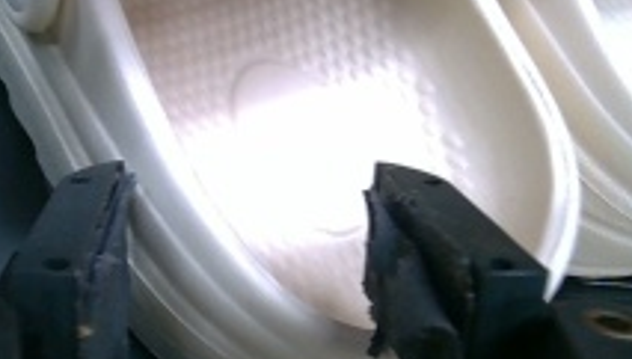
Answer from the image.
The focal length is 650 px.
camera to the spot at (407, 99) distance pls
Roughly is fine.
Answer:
Estimated at 178mm.
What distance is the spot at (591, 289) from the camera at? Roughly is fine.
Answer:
Roughly 181mm from the viewpoint.
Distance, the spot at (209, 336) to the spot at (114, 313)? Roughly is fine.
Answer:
Close to 43mm.
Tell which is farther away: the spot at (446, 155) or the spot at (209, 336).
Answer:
Probably the spot at (446, 155).
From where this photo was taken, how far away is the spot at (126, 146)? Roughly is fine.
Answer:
Maybe 111mm.
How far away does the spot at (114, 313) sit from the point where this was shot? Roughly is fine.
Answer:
Approximately 81mm.
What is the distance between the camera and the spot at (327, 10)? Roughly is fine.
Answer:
I'd say 179mm.
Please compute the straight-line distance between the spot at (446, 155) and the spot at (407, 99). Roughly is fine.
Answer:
18mm or so.
